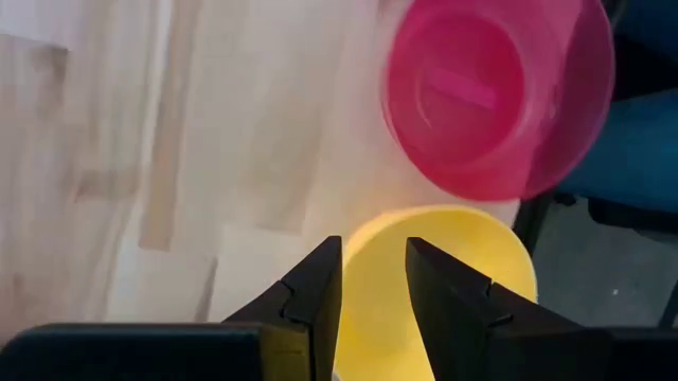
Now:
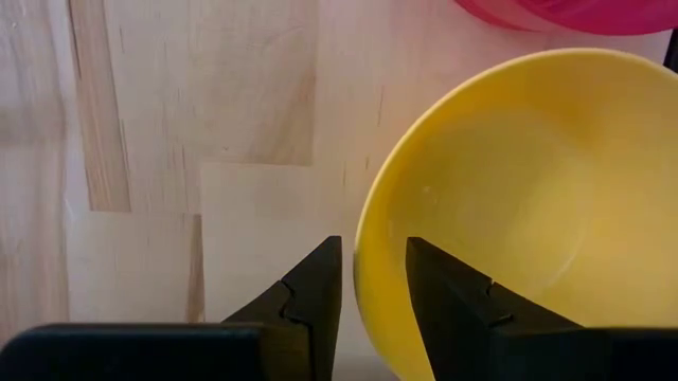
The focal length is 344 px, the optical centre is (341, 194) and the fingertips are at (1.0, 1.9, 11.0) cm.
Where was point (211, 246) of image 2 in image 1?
[221, 280]
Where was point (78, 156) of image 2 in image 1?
[140, 210]
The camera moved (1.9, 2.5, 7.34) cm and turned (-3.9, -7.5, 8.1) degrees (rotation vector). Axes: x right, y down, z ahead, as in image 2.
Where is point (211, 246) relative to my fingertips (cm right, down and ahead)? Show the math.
In image 1: (221, 280)
Lens distortion: small
Without the rotation = (221, 280) rotated by (3.9, 7.5, -8.1) degrees = (282, 265)
Shift in x = 282 − 211 = 71 px
Pixels from centre = 282 − 341 = -59 px
Depth = (focal length × move right − pixels from centre × move ahead) ÷ shift = (344 × 1.9 − (-59) × 7.34) ÷ 71 = (653.6 − (-433.06)) ÷ 71 = 1086.66 ÷ 71 = 15.3 cm
Right of the camera = (x − centre x) × depth ÷ focal length = (211 − 341) × 15.3 ÷ 344 = -5.8 cm
Down from the camera = (y − centre y) × depth ÷ focal length = (246 − 194) × 15.3 ÷ 344 = 2.3 cm
From the fingertips = (right, down, depth) − fingertips = (-5.8, 2.3, 15.3) − (1.0, 1.9, 11.0) = (-6.8, 0.4, 4.3) cm
Between the fingers? no
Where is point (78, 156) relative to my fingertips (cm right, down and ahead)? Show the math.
In image 1: (140, 210)
Lens distortion: small
Without the rotation = (140, 210) rotated by (3.9, 7.5, -8.1) degrees = (199, 210)
Shift in x = 199 − 78 = 121 px
Pixels from centre = 199 − 341 = -142 px
Depth = (focal length × move right − pixels from centre × move ahead) ÷ shift = (344 × 1.9 − (-142) × 7.34) ÷ 121 = (653.6 − (-1042.28)) ÷ 121 = 1695.88 ÷ 121 = 14.0 cm
Right of the camera = (x − centre x) × depth ÷ focal length = (78 − 341) × 14.0 ÷ 344 = -10.7 cm
Down from the camera = (y − centre y) × depth ÷ focal length = (156 − 194) × 14.0 ÷ 344 = -1.5 cm
From the fingertips = (right, down, depth) − fingertips = (-10.7, -1.5, 14.0) − (1.0, 1.9, 11.0) = (-11.7, -3.4, 3.0) cm
Between the fingers? no
